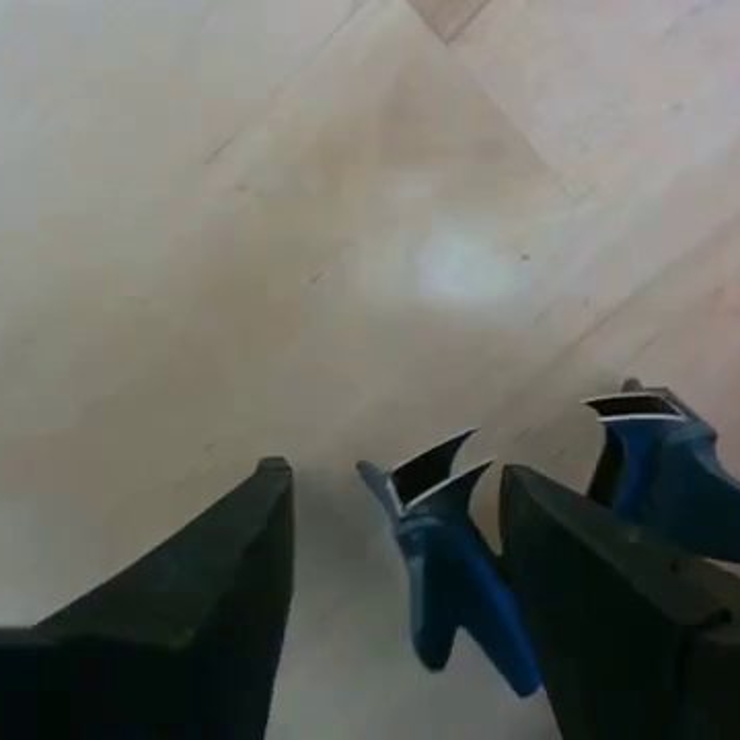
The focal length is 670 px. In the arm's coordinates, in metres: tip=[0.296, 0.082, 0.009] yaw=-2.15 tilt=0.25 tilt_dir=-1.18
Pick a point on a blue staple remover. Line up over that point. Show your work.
Blue staple remover: pixel (457, 566)
Going straight down, the gripper lands at: (375, 459)
Gap right in the image ~ 0.009 m
Gap up in the image ~ -0.012 m
Image right, in the arm's axes = (cos(yaw), sin(yaw)) = (cos(-2.15), sin(-2.15)) = (-0.547, -0.837)
Image up, in the arm's axes = (-sin(yaw), cos(yaw)) = (0.837, -0.547)
Move = gap right * image right + gap up * image up = 0.009 * (-0.547, -0.837) + (-0.012) * (0.837, -0.547) = (-0.015, -0.001) m
Goal = tip + move = (0.296, 0.082) + (-0.015, -0.001) = (0.281, 0.081) m
Length of the move = sqrt((-0.015)**2 + (-0.001)**2) = 0.015 m
Lined up to begin with (within 0.02 m)? 0.015 < 0.02, so yes
